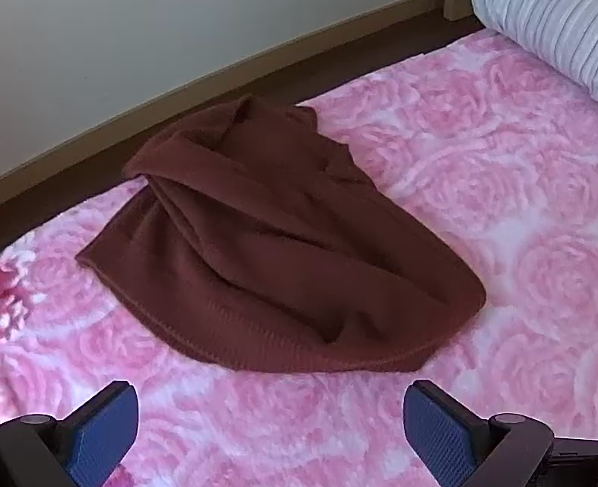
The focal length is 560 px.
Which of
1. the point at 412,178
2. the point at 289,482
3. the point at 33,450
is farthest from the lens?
the point at 412,178

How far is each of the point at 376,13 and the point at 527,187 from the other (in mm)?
1323

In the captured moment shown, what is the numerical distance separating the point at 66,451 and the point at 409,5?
192.7 centimetres

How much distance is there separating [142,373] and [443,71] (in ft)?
1.73

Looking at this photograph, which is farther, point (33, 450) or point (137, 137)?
point (137, 137)

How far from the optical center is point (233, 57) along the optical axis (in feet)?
5.04

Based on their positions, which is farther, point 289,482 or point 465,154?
point 465,154

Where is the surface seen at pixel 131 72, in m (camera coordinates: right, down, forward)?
(-0.432, -0.448, 1.371)

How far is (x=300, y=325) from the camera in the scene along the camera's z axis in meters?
0.44

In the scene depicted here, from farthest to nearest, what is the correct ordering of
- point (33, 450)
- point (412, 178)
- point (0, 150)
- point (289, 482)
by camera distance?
point (0, 150), point (412, 178), point (289, 482), point (33, 450)

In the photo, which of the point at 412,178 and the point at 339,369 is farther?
the point at 412,178

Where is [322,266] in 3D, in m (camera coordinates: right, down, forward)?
(0.020, 0.019, 0.476)

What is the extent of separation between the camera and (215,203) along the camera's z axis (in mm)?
521

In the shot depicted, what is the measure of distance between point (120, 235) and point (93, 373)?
14.1 centimetres

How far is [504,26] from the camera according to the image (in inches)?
27.81

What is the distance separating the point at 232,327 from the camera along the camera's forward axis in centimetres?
45.2

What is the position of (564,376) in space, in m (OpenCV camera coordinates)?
(0.239, 0.116, 0.452)

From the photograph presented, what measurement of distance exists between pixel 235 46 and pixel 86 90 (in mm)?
439

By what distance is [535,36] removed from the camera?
667 mm

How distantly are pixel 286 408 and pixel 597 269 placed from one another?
1.131ft

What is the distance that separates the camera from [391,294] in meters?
0.46

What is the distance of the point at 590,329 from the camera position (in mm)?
479

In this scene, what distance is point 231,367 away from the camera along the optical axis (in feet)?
1.47
